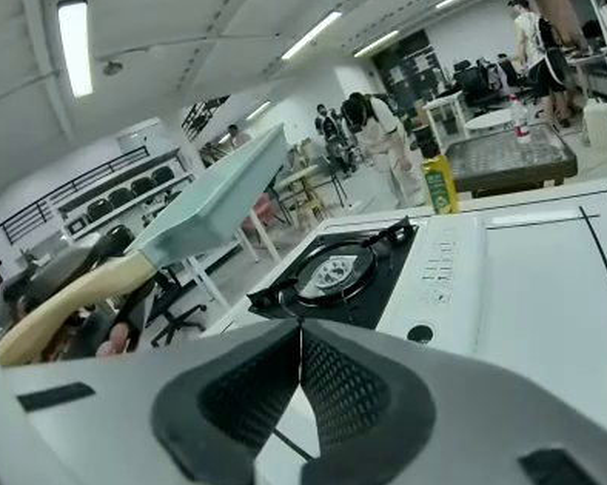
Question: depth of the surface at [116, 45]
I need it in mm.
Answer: 1509mm

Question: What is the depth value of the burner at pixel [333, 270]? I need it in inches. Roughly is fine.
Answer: 14in

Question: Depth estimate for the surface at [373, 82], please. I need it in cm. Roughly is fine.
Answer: 496cm

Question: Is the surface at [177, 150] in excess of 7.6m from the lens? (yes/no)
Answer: no

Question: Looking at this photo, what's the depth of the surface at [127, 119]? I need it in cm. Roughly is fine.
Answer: 299cm

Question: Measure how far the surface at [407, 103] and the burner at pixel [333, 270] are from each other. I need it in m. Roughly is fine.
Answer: 6.38m

